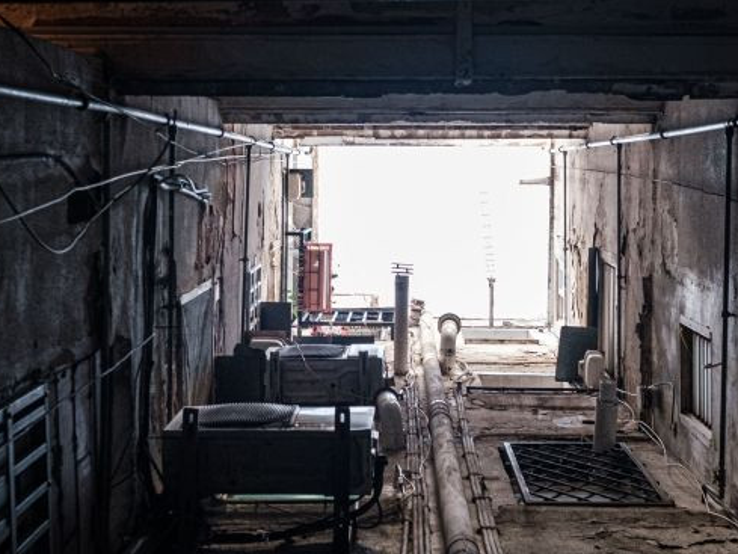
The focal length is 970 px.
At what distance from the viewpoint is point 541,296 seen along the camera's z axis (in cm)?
3925

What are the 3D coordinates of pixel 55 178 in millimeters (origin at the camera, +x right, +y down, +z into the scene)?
(-2020, -631, 6250)

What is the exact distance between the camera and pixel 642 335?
1252 centimetres

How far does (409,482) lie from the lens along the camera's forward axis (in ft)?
32.8

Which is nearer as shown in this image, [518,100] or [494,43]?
[494,43]

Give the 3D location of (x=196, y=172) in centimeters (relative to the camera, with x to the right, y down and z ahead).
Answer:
(-185, -112, 1045)

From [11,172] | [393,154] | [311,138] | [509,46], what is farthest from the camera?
[393,154]

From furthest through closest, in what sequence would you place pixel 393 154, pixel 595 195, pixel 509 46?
pixel 393 154
pixel 595 195
pixel 509 46

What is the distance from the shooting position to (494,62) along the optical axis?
21.4ft

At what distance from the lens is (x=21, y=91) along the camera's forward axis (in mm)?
5386

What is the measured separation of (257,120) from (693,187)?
18.2ft

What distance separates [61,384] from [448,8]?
359cm

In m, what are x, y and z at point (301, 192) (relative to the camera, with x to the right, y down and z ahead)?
(-1.37, -1.71, 19.65)

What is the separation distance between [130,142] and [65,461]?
106 inches

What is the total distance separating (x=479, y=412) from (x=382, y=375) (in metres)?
2.23

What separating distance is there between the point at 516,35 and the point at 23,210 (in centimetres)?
336

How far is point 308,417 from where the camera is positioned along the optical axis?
8.33 meters

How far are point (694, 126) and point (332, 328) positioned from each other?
9.25 m

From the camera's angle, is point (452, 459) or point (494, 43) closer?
point (494, 43)

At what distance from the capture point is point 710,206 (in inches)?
389

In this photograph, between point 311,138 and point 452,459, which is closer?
point 452,459

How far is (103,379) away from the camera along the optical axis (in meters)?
7.40

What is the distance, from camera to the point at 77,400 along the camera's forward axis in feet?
22.4
